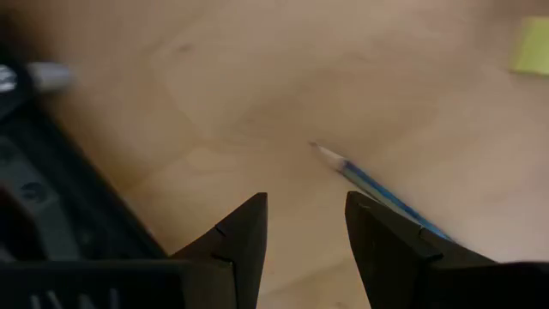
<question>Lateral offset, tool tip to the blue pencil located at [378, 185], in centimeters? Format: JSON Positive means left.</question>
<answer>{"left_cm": -4.2}</answer>
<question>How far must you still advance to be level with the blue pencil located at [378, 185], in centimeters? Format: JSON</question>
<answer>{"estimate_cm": 3.4}</answer>
